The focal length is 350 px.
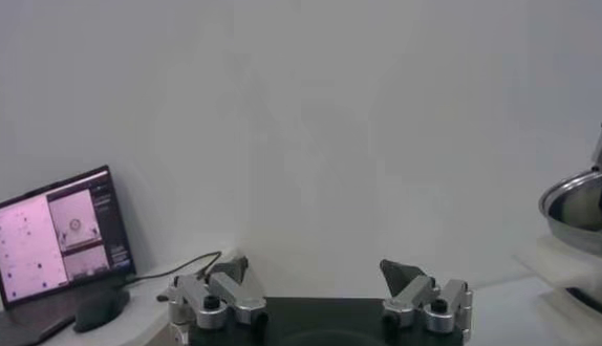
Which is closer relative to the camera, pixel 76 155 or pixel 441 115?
pixel 441 115

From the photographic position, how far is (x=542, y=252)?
1.043 ft

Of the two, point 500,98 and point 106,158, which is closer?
point 500,98

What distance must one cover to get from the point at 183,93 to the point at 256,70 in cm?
16.8

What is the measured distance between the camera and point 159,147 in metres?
0.76

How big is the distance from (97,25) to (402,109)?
2.236 ft

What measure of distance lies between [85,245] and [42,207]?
14.4 cm

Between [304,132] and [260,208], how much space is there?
0.18 metres

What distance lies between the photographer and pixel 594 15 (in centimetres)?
57.8

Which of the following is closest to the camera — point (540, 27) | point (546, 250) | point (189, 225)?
point (546, 250)

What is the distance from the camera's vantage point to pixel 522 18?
60.0 cm

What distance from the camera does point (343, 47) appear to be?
663 millimetres

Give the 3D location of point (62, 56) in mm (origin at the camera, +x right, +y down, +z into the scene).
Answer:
(-543, -265, 785)

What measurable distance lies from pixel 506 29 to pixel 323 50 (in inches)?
12.79

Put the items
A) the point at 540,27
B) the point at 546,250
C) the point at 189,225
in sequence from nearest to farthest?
the point at 546,250
the point at 540,27
the point at 189,225

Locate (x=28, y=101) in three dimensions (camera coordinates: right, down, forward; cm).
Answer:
(-64.2, -16.9, 81.3)

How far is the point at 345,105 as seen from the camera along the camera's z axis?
0.67 meters

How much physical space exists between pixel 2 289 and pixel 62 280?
169 mm

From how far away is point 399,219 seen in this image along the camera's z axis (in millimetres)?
668

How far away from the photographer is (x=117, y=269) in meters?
0.76

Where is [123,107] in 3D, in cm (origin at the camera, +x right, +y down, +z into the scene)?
(-39.4, -14.5, 76.5)

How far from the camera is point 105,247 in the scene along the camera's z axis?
76.4cm
